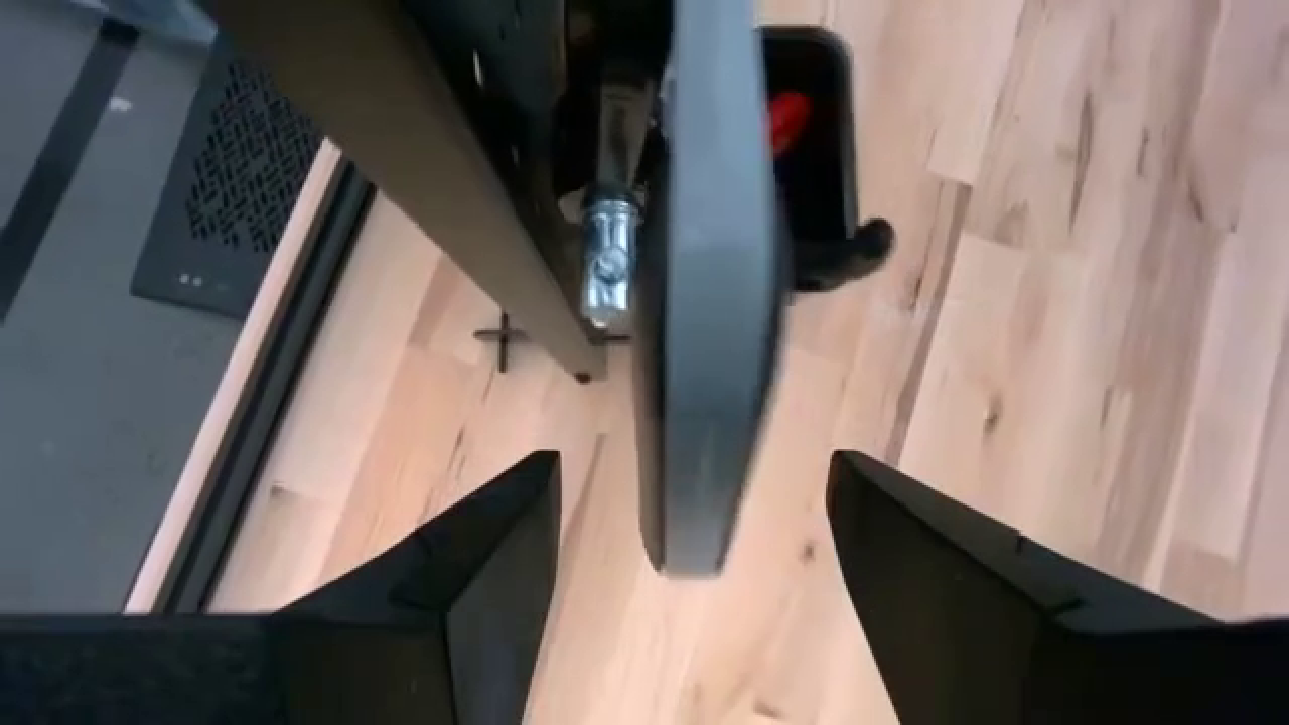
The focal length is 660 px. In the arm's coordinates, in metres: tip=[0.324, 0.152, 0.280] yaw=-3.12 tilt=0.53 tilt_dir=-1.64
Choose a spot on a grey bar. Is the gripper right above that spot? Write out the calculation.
Grey bar: pixel (703, 303)
Where the gripper would land: (644, 487)
Offset right in the image: about -0.007 m (as if seen from straight overhead; perspective puts the point's pixel right of the landing spot)
Offset up in the image: about 0.018 m
Image right, in the arm's axes = (cos(yaw), sin(yaw)) = (cos(-3.12), sin(-3.12)) = (-1.000, -0.022)
Image up, in the arm's axes = (-sin(yaw), cos(yaw)) = (0.022, -1.000)
Move = offset right * image right + offset up * image up = -0.007 * (-1.000, -0.022) + 0.018 * (0.022, -1.000) = (0.007, -0.018) m
Goal = tip + move = (0.324, 0.152) + (0.007, -0.018) = (0.331, 0.134) m
Length of the move = sqrt(0.007^2 + (-0.018)^2) = 0.019 m
Lined up (within 0.02 m)? 0.019 < 0.02, so yes
